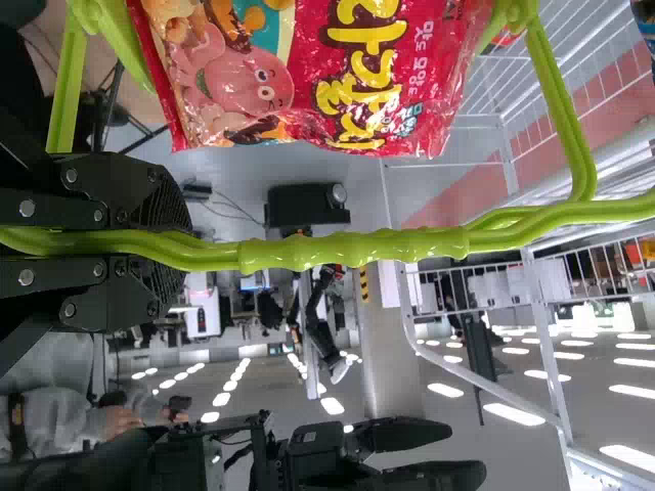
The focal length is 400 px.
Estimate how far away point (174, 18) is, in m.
0.207
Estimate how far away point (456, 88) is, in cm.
24.7
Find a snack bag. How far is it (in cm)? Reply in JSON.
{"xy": [362, 77], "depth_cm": 23.7}
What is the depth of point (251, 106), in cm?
24.3
